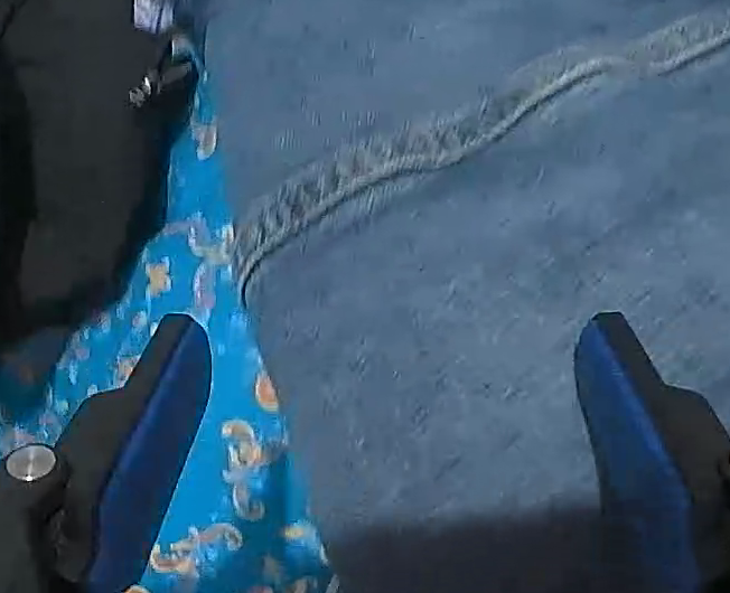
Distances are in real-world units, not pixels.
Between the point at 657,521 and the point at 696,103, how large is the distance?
11.8cm

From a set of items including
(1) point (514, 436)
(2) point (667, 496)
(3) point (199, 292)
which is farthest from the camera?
(3) point (199, 292)

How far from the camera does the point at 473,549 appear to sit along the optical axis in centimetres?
12.7

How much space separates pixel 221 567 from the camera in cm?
18.4

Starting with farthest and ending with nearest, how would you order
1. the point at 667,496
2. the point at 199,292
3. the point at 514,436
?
the point at 199,292
the point at 514,436
the point at 667,496

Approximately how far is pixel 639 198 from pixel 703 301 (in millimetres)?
29

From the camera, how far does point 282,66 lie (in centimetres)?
18.9

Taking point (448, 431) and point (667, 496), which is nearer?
point (667, 496)

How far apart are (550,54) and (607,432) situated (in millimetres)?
109

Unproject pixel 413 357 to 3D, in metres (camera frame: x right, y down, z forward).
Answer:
(0.010, 0.013, 0.145)

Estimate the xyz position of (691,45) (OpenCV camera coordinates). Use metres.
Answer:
(0.089, -0.065, 0.162)

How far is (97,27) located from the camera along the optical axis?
0.901ft

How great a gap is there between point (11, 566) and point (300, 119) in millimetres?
141

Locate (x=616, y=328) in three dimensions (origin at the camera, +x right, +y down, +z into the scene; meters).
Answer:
(0.040, 0.006, 0.105)

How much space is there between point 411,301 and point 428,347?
12 mm

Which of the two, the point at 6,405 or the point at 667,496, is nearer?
the point at 667,496

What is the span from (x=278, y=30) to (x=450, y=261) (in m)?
0.09

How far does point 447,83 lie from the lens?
17.0 centimetres

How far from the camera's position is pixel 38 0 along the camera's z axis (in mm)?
286

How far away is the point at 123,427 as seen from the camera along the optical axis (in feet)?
0.29

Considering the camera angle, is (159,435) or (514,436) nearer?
(159,435)

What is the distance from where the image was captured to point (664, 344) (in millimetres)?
133

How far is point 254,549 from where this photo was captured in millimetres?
184
